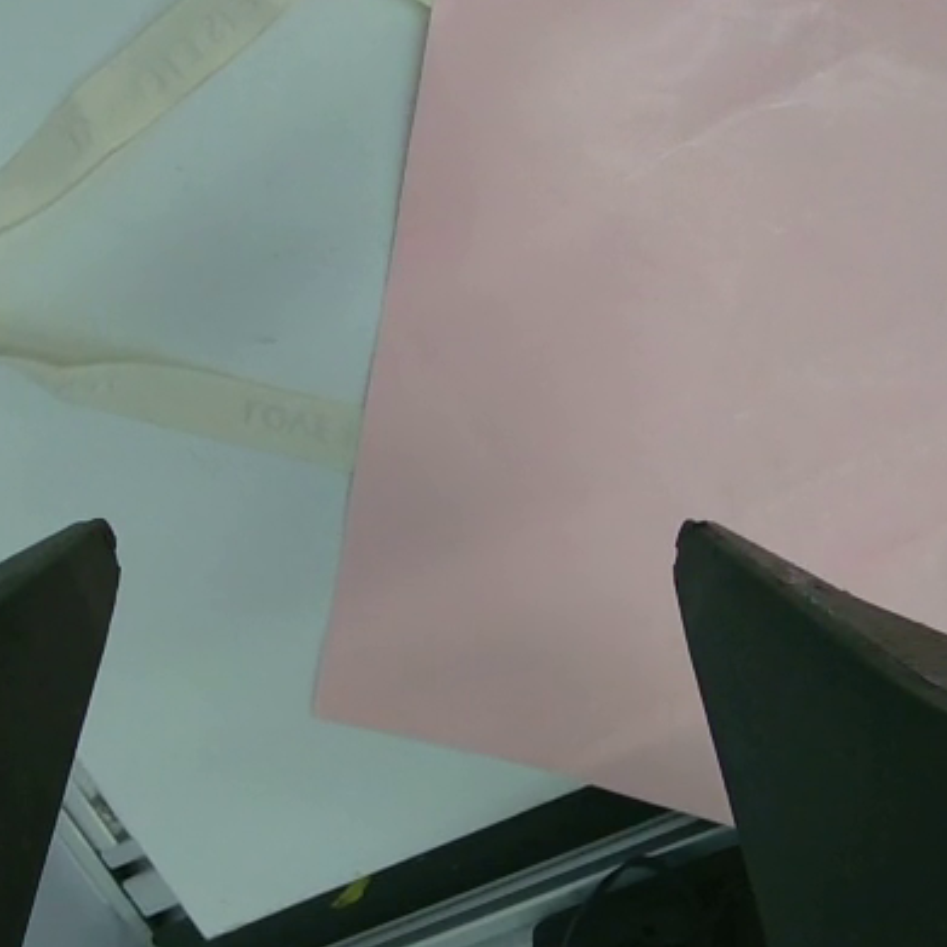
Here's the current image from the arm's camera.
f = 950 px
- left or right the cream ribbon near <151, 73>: Left.
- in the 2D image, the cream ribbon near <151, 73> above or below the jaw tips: Above.
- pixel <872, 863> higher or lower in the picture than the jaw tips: Lower.
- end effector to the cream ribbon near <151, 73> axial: 8.7 inches.
